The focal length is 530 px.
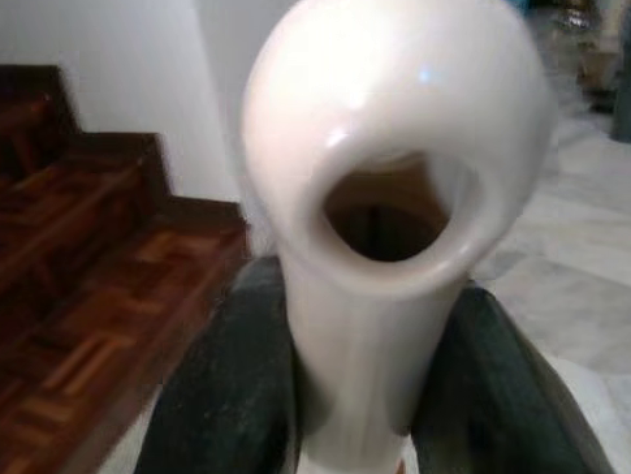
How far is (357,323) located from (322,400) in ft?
0.056

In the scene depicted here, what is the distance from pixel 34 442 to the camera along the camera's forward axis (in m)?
0.793

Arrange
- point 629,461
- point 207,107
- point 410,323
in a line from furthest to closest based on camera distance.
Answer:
point 207,107, point 629,461, point 410,323

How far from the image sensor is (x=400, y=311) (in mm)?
60

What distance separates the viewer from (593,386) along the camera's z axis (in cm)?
93.7

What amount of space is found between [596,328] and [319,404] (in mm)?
1128

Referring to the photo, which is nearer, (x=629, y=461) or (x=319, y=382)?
(x=319, y=382)

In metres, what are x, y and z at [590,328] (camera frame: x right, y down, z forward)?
(0.541, 0.180, 1.046)

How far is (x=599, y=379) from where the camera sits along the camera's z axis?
94.8 centimetres

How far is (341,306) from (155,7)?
1.036 meters

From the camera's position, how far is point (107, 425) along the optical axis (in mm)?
831

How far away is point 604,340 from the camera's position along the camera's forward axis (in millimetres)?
1019

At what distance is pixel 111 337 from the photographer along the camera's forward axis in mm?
928

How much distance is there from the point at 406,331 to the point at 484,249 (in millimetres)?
13

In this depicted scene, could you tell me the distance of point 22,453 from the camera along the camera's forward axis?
0.783 m

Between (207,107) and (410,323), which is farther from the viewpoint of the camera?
(207,107)

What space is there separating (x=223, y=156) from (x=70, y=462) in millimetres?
618

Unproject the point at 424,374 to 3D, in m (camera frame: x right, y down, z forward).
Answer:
(0.015, 0.019, 0.074)

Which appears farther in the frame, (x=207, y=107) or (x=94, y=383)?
(x=207, y=107)

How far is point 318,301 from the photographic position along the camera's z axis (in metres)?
0.061

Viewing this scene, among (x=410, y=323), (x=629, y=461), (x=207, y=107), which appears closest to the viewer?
(x=410, y=323)

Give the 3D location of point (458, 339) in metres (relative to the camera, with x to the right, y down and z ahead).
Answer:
(0.020, 0.014, 0.074)

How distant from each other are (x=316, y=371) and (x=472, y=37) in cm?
4.7
